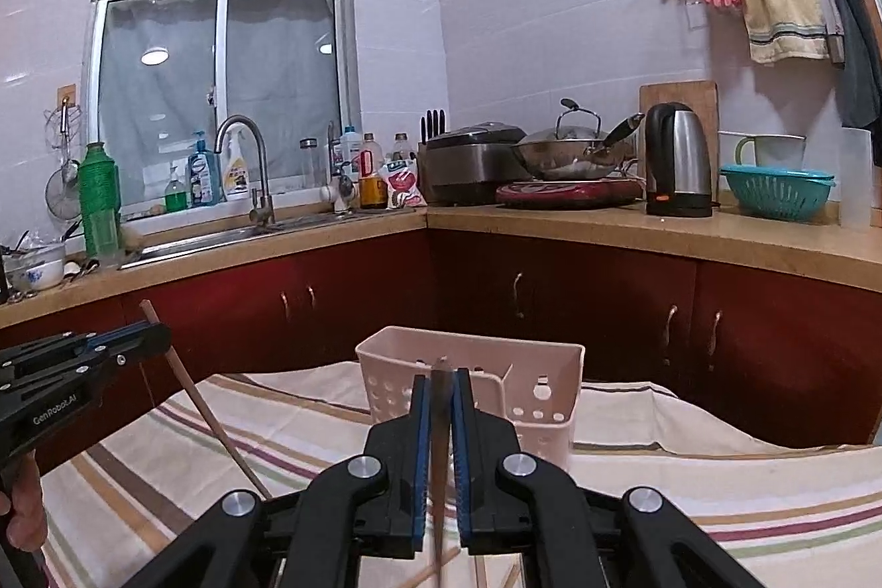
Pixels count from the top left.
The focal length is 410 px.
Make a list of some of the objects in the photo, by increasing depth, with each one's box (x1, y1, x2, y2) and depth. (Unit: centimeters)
- pink plastic basket: [356, 326, 584, 469]; 33.1 cm
- electric kettle: [645, 103, 712, 217]; 65.3 cm
- wooden cutting board: [639, 80, 719, 199]; 85.3 cm
- stainless steel wok: [514, 99, 643, 180]; 91.4 cm
- rice cooker: [419, 122, 531, 206]; 111.0 cm
- green plastic bottle: [164, 162, 189, 213]; 113.5 cm
- metal faucet: [214, 114, 274, 225]; 119.4 cm

